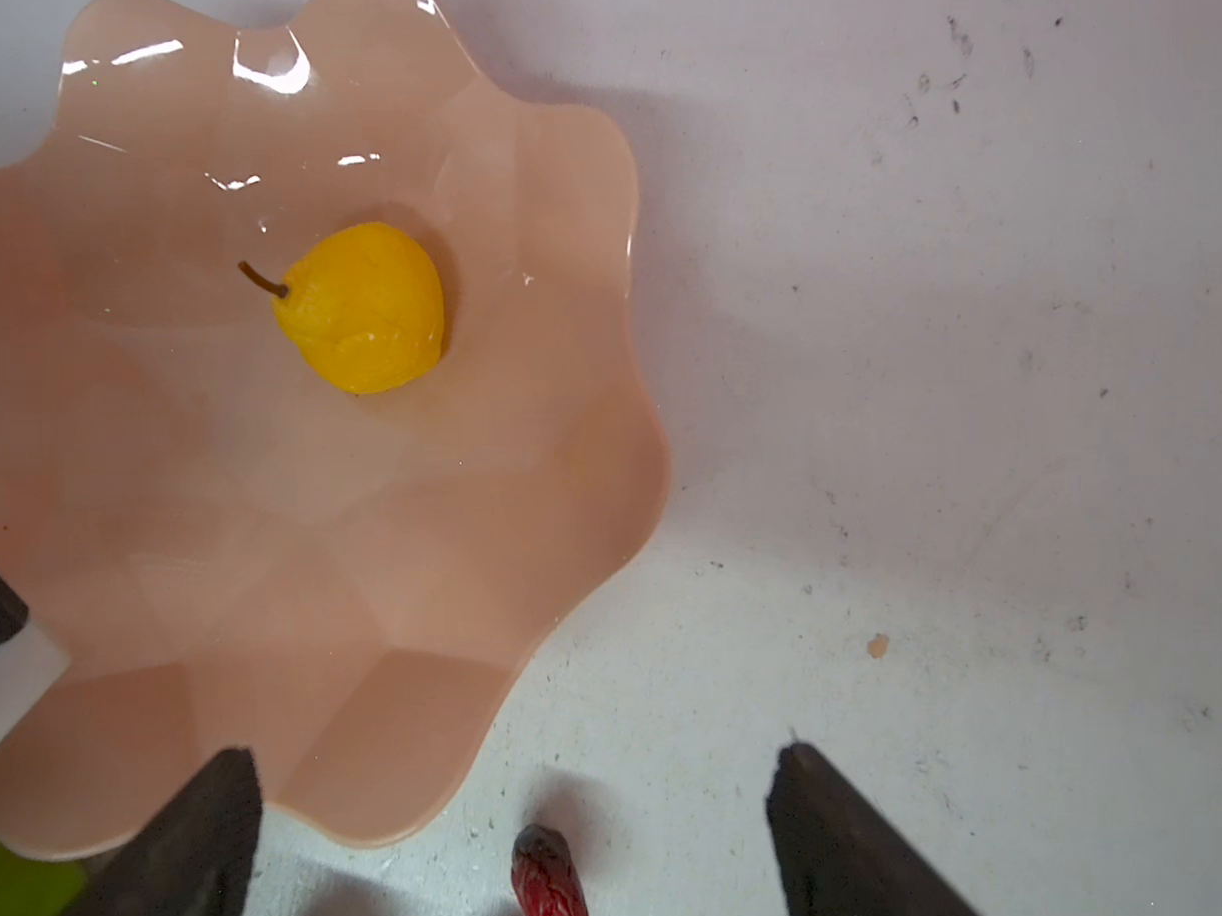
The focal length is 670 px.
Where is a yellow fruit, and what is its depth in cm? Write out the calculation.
Position in the image: (357, 301)
Endpoints: (286, 335), (440, 284)
Size in pixels = sqrt((440 - 286)**2 + (335 - 284)**2) = 162 px
Physical size ~ 5.1 cm
Depth = focal length * physical size / size in pixels = 670 * 5.1 / 162 = 21.1 cm
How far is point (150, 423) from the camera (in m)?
0.248
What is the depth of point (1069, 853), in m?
0.204
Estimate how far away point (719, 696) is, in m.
0.222
